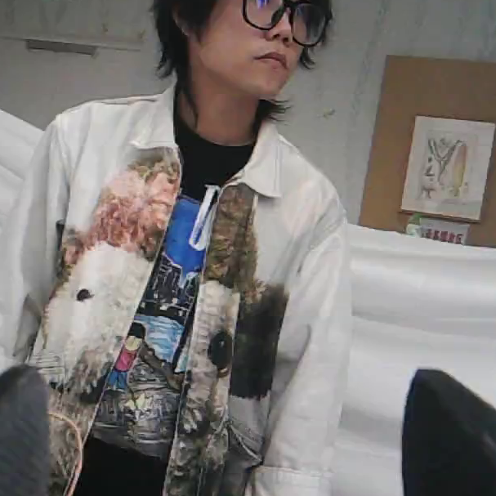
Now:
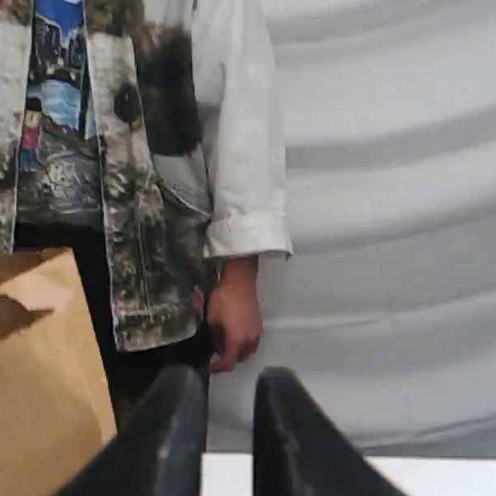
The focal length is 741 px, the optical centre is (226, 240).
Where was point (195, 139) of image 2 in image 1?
[267, 386]
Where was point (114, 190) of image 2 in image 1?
[188, 425]
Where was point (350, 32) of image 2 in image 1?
[433, 318]
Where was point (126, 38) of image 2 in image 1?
[235, 291]
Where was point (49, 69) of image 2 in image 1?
[163, 306]
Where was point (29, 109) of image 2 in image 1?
[132, 334]
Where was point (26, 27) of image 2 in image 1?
[150, 262]
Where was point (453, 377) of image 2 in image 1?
out of view
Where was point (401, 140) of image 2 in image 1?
hidden
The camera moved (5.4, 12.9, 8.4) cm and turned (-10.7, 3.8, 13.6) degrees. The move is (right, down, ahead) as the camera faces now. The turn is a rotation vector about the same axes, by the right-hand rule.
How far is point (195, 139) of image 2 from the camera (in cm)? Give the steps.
Same point in image 1: (267, 386)
Lens distortion: small
With the camera's turn undone = (267, 386) rotated by (10.7, -3.8, -13.6) degrees = (234, 239)
Parallax in y = 239 - 139 = 100 px
Pixels from centre = 239 - 240 = -1 px
Depth = (focal length * move down - pixels from centre * move ahead) / parallax = (741 * 12.9 - (-1) * 8.4) / 100 = (9558.9 - (-8.4)) / 100 = 9567.3 / 100 = 95.7 cm
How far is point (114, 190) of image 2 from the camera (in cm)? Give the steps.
Same point in image 1: (188, 425)
Lens distortion: small
With the camera's turn undone = (188, 425) rotated by (10.7, -3.8, -13.6) degrees = (168, 294)
Parallax in y = 294 - 190 = 104 px
Pixels from centre = 294 - 240 = 54 px
Depth = (focal length * move down - pixels from centre * move ahead) / parallax = (741 * 12.9 - 54 * 8.4) / 104 = (9558.9 - 453.6) / 104 = 9105.3 / 104 = 87.6 cm
